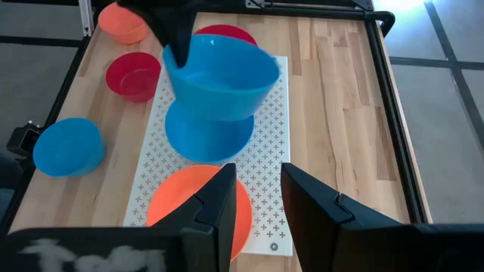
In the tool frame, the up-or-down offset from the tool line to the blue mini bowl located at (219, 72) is 21 mm up.
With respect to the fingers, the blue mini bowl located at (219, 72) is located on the left.
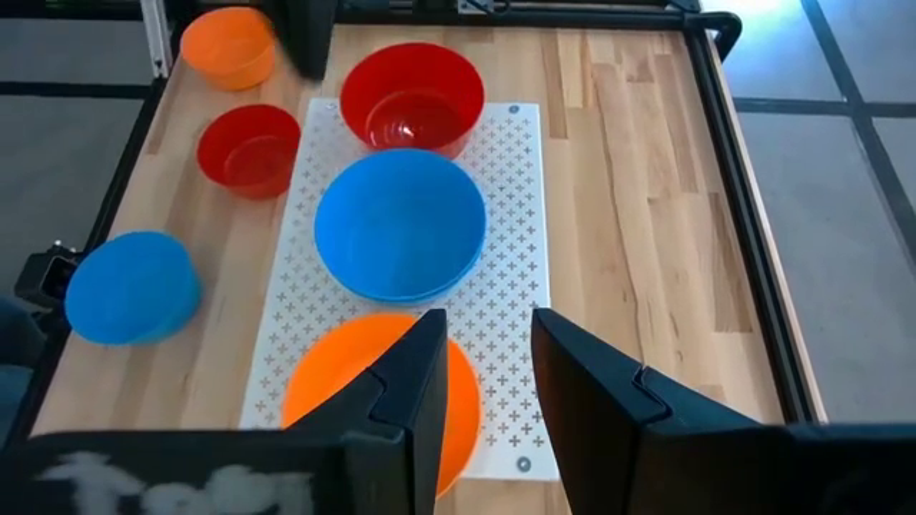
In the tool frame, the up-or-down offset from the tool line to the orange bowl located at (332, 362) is 115 mm down.
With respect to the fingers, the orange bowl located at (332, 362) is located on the left.
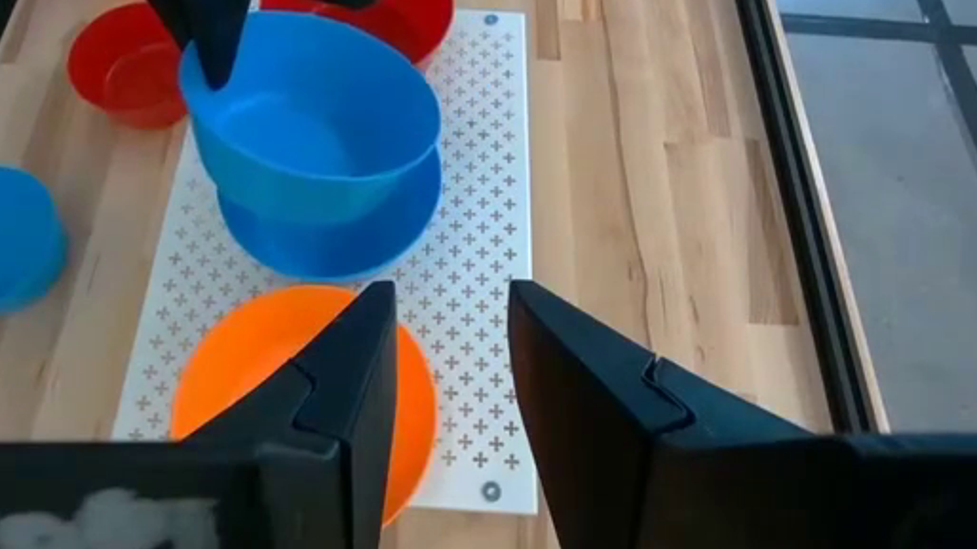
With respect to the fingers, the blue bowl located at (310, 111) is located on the left.
